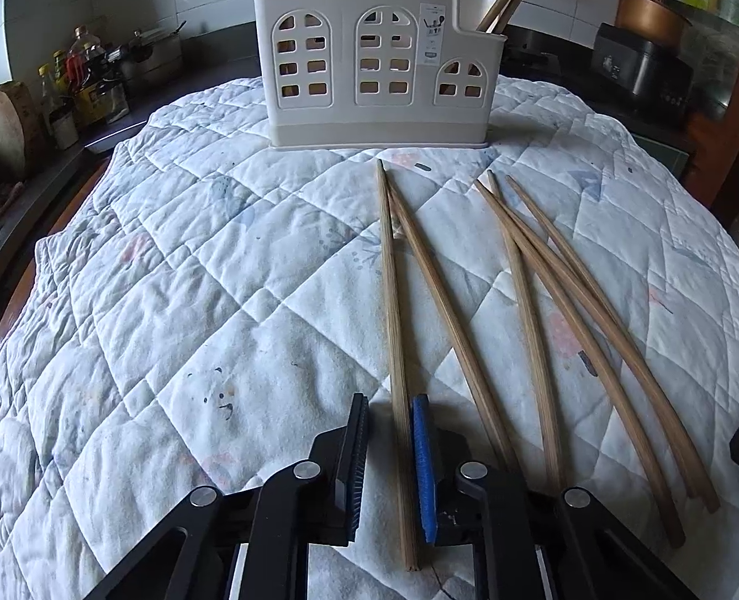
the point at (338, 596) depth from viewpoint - 79 mm
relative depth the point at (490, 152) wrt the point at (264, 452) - 150 mm
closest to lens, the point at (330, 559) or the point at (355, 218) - the point at (330, 559)
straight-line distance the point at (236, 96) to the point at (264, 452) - 479 mm
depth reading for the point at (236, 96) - 400 mm
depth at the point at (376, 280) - 164 mm
